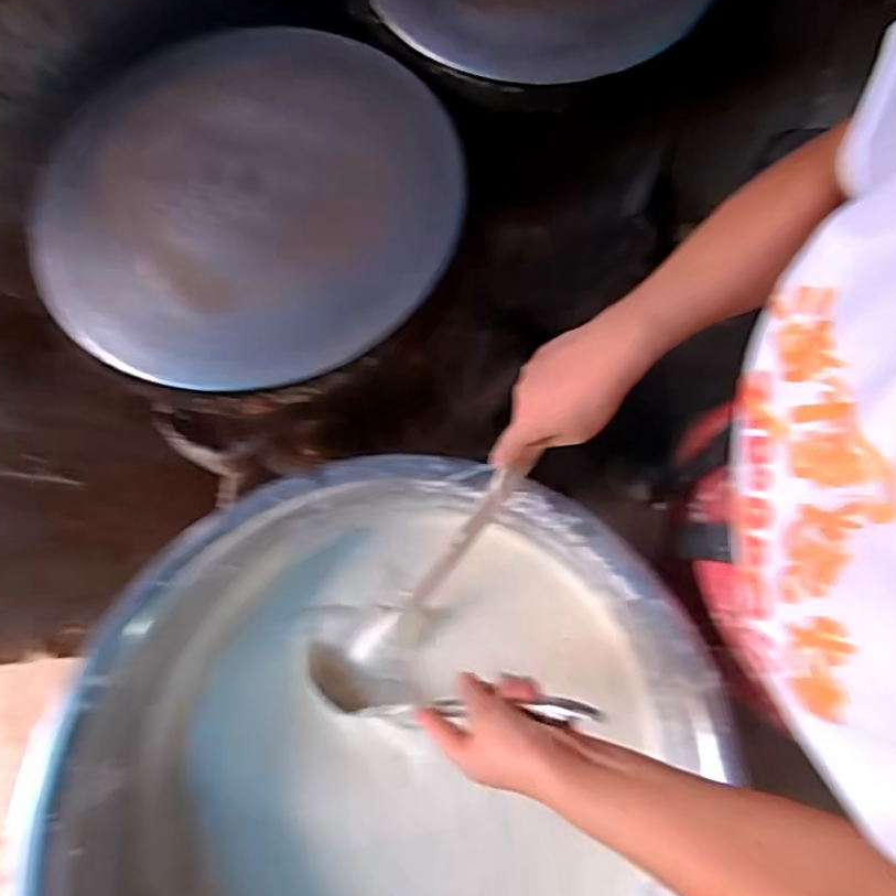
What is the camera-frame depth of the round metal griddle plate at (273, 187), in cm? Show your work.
Edges: (29, 203), (467, 203)
Physical size across the view: about 38.7 cm
Size in pixels = 467 - 29 = 438 px
Focal length: about 640 px
Distance = focal length * physical size / size in pixels = 640 * 38.7 / 438 = 56.5 cm
